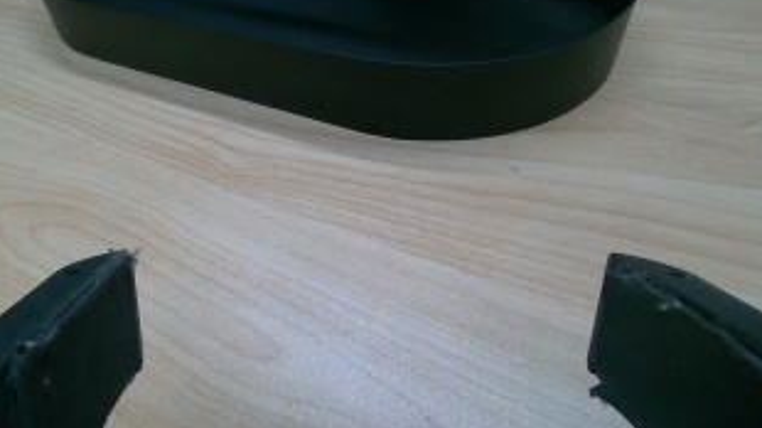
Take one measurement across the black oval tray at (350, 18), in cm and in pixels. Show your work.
True size ≈ 23.0 cm
Opposite edges: (84, 51), (615, 51)
Size in the image = 615 − 84 = 531 px
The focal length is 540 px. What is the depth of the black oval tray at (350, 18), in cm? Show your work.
Depth = focal length × true size ÷ size in the image = 540 × 23.0 ÷ 531 = 23.4 cm
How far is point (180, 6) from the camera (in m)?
0.284
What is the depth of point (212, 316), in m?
0.151
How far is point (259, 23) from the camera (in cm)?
26.1
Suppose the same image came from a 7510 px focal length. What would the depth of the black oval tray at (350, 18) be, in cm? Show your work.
Depth = focal length × true size ÷ size in the image = 7510 × 23.0 ÷ 531 = 325.3 cm
